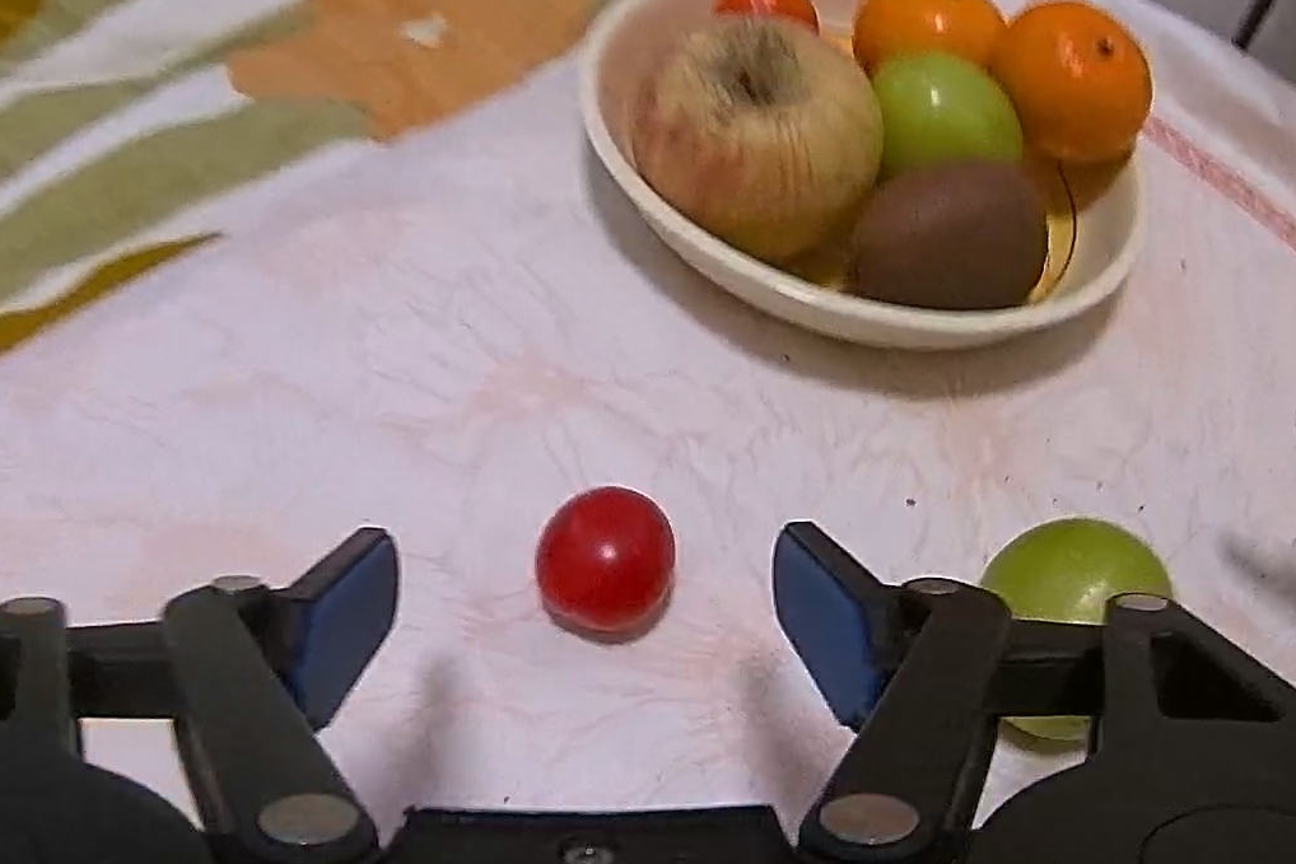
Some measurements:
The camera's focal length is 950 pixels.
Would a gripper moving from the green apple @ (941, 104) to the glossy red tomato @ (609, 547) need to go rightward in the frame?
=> no
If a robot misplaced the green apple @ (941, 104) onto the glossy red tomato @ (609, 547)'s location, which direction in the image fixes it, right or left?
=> right
